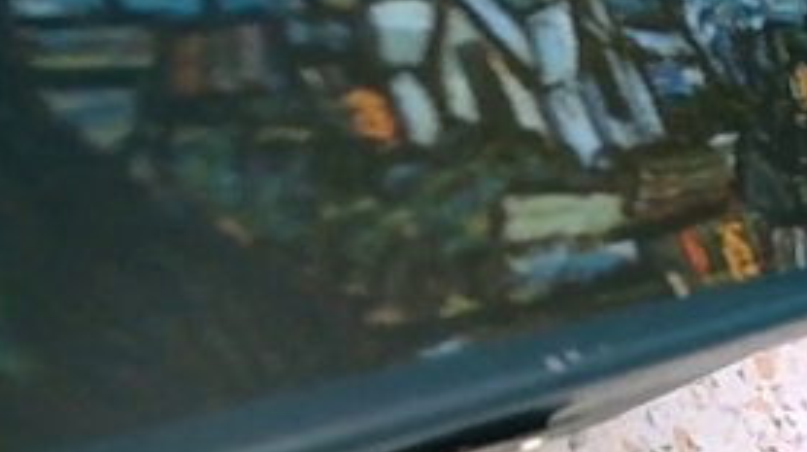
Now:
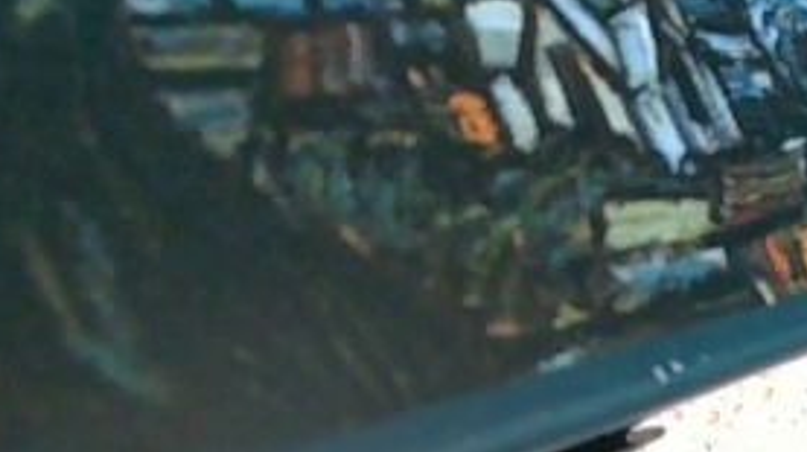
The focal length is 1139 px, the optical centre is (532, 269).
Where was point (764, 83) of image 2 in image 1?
moved
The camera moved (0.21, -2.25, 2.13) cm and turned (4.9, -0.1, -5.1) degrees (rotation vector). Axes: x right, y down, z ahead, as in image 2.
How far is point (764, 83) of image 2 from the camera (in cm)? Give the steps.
Match in image 1: it moved, so can't triangulate
Depth by eye ≈ 7.0 cm
